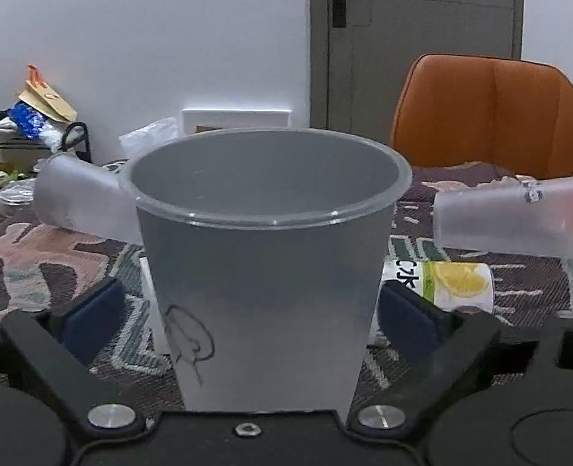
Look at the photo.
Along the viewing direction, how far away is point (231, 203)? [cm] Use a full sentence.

The distance from the camera to point (231, 203) is 14.8 cm.

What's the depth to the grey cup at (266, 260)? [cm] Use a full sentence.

The grey cup at (266, 260) is at a depth of 10.3 cm.

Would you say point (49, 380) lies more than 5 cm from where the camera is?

yes

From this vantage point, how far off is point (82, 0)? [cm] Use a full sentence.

Seen from the camera, point (82, 0) lies at a depth of 165.4 cm.

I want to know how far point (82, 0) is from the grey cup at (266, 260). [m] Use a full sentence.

The actual distance between point (82, 0) and the grey cup at (266, 260) is close to 2.038 m.

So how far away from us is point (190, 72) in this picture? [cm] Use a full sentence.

Along the camera's viewing axis, point (190, 72) is 178.7 cm out.

